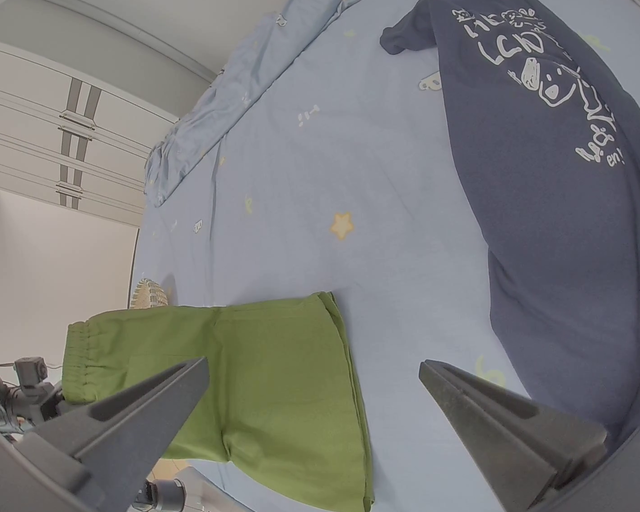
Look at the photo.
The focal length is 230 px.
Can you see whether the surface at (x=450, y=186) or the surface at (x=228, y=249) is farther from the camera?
the surface at (x=228, y=249)
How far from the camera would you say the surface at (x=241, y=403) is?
0.294 metres
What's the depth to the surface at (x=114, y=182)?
1.370 metres
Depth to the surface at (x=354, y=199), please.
0.292 metres
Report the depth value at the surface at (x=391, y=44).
0.281 metres
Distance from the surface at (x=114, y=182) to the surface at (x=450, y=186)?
2.130 metres
